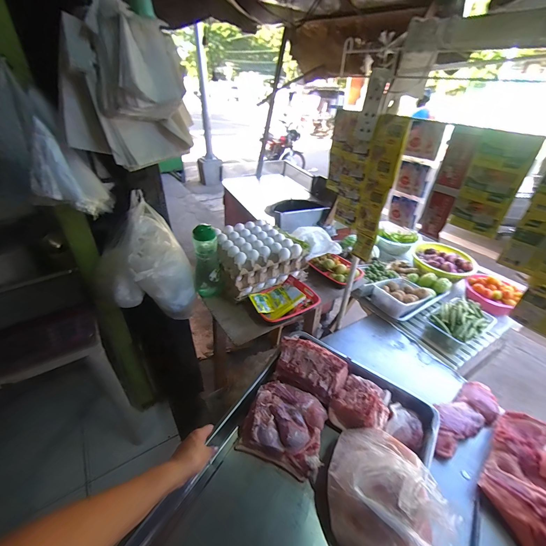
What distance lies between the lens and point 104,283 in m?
0.985

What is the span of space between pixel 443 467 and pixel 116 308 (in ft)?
3.848

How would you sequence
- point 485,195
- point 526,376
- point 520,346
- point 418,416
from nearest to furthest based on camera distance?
point 485,195 → point 418,416 → point 526,376 → point 520,346

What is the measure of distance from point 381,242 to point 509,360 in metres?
1.348

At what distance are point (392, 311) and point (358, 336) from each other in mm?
164

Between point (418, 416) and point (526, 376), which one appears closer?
point (418, 416)

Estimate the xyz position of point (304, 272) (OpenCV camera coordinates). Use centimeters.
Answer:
(11.7, -0.3, 102.5)

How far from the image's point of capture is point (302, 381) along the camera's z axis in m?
0.659

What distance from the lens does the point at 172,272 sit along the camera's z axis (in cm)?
83.1

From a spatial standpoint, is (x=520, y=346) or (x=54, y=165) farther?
(x=520, y=346)

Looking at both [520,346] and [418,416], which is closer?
[418,416]

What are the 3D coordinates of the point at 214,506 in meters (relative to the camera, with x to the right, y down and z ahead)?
(-0.109, 0.433, 0.516)

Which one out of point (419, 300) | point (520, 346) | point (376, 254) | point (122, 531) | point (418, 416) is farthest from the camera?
point (520, 346)

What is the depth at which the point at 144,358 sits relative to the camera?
130.3cm

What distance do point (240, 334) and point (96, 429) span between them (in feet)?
3.399

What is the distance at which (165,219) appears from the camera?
38.95 inches

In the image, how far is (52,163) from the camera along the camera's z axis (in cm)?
67.5

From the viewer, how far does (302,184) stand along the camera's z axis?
95.54 inches

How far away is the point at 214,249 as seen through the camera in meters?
0.896

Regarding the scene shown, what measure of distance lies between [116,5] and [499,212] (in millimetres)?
897

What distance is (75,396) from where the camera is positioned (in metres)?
1.372

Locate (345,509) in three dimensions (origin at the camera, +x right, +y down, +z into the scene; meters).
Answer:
(0.120, 0.394, 0.465)

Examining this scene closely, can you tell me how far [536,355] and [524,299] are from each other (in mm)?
2028
